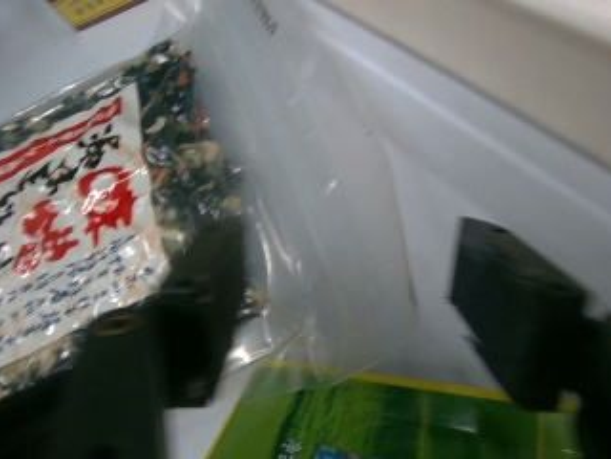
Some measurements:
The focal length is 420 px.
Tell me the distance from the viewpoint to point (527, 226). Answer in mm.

121 mm from the camera.

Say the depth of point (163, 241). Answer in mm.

Maybe 136 mm.

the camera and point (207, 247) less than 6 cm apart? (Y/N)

N.

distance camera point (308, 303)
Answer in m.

0.135 m from the camera.

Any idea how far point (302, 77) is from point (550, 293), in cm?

13.6 cm or so.

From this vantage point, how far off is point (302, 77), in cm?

Point (302, 77) sits about 17.4 cm away.

